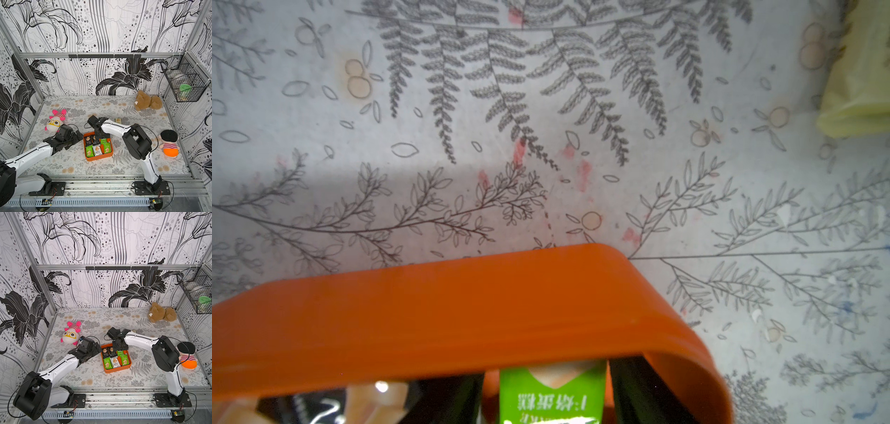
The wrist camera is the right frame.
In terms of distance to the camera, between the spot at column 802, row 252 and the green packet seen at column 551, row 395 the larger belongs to the spot at column 802, row 252.
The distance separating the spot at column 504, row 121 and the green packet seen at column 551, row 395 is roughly 9.7 cm.
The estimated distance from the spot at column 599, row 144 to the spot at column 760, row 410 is 15.6 cm.
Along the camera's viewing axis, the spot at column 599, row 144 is 10.0 cm out.
